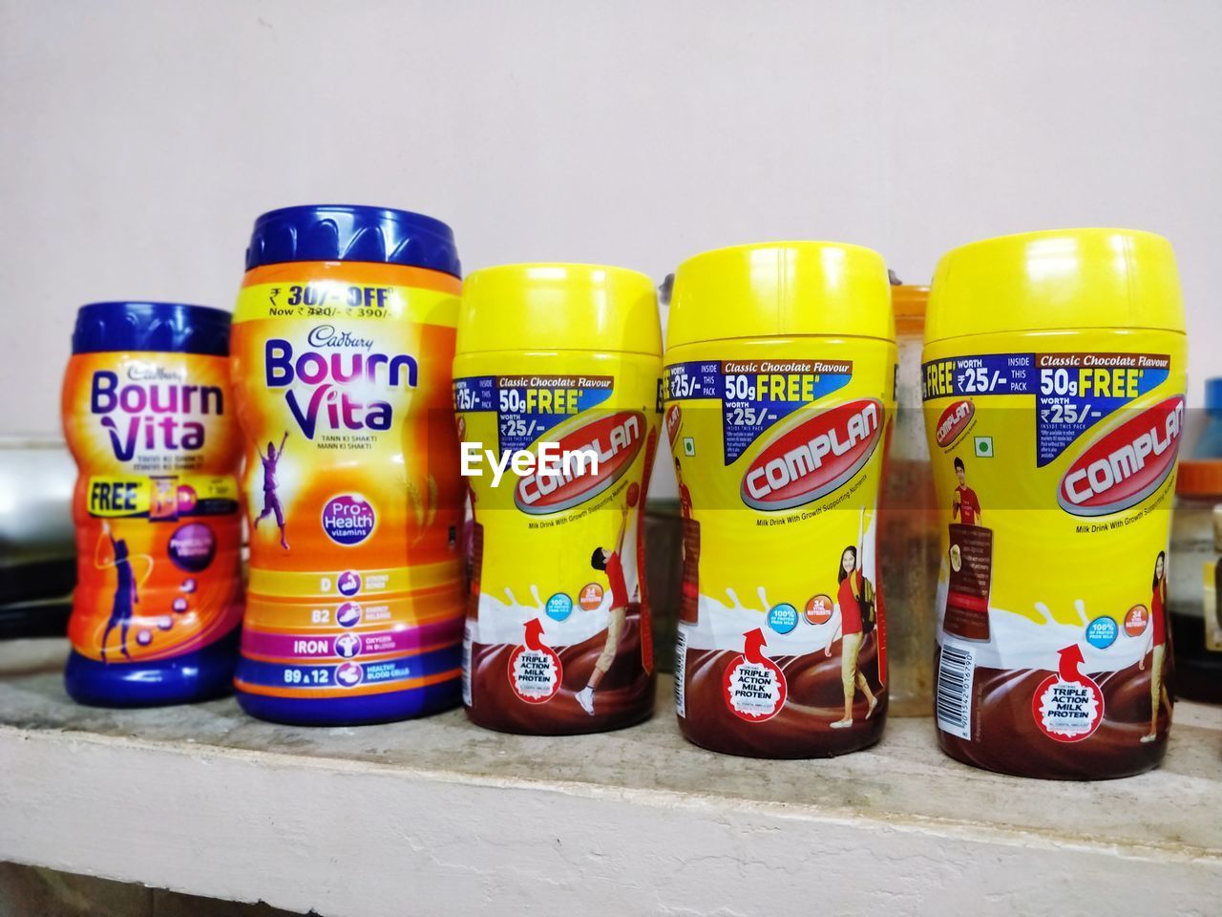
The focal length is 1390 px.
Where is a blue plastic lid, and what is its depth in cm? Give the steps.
Pixel: (351, 239)
Edges: (253, 234), (453, 241)
Span in the image = √((453 - 253)² + (241 - 234)²) = 200 px
True span ≈ 8.4 cm
Depth = focal length · true span / span in the image = 1390 · 8.4 / 200 = 58.4 cm
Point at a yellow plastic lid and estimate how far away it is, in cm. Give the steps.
Pixel: (1057, 285)
Edges: (930, 292), (1177, 275)
Span in the image = √((1177 - 930)² + (292 - 275)²) = 248 px
True span ≈ 8.7 cm
Depth = focal length · true span / span in the image = 1390 · 8.7 / 248 = 48.8 cm
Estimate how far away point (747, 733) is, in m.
0.527
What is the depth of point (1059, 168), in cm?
65.0
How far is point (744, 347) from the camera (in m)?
0.519
